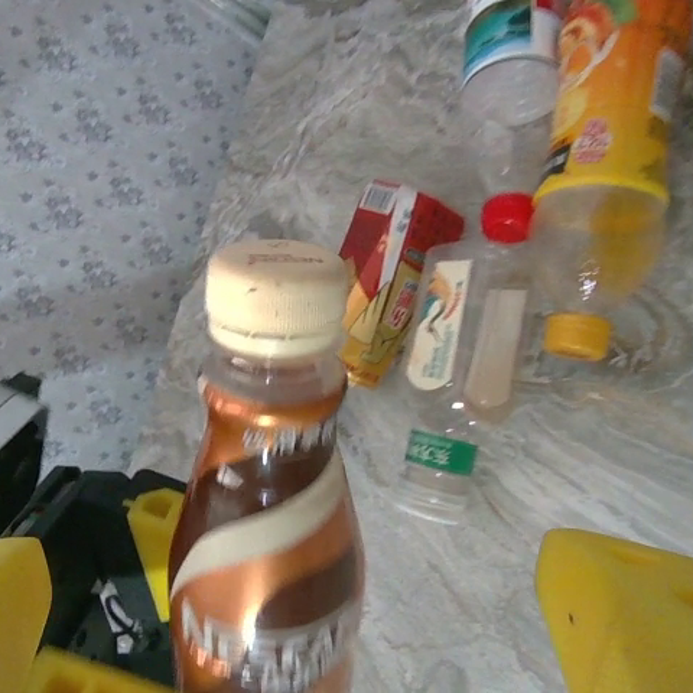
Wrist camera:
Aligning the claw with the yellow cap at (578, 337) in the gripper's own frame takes 144 millimetres right and 42 millimetres down.
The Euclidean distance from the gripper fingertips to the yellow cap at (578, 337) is 237 millimetres.
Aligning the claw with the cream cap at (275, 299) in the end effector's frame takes 3 millimetres left and 29 millimetres up.
